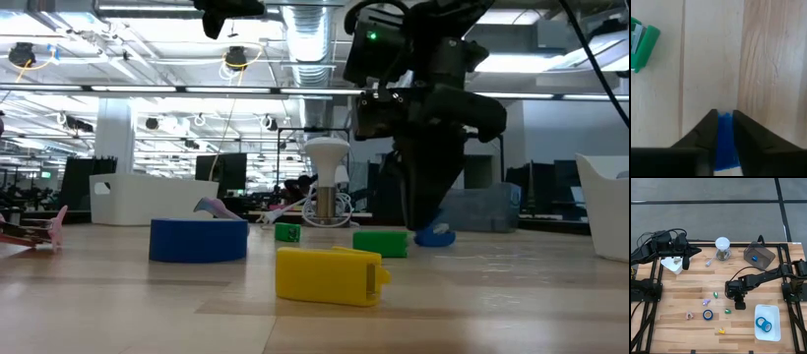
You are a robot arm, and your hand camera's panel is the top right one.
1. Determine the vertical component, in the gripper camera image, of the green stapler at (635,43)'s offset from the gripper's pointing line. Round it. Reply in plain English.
Nudge it 5 cm up.
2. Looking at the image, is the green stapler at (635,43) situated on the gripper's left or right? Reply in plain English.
Left for the green stapler at (635,43).
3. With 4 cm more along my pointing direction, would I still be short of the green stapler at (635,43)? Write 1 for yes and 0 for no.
0
